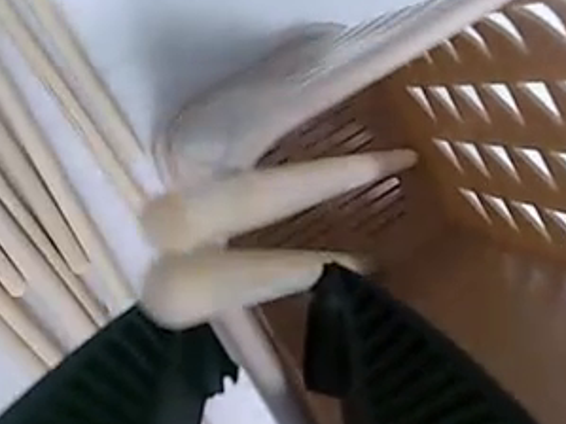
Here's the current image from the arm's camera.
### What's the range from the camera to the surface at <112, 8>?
237 millimeters

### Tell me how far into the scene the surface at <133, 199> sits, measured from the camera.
244 millimeters

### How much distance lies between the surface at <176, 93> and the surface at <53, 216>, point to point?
48 millimeters

